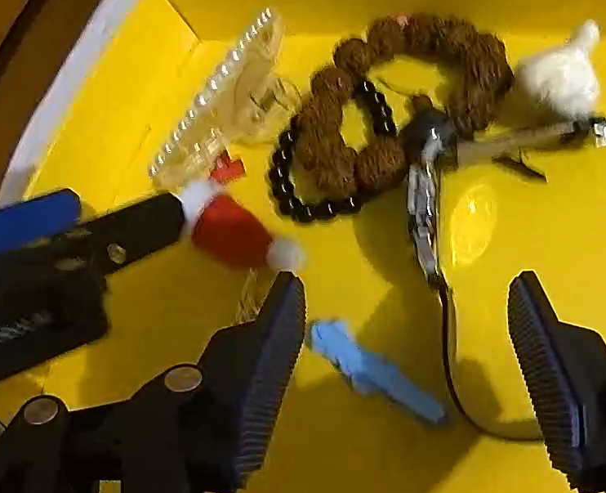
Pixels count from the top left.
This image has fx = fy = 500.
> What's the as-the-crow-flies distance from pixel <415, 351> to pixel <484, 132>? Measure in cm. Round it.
9 cm
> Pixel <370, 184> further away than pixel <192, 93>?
no
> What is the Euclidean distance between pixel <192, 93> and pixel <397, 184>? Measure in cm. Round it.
16 cm
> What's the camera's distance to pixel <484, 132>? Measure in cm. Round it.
18 cm
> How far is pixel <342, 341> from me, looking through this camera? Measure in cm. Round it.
17 cm
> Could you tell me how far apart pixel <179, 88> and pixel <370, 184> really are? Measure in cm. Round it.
17 cm
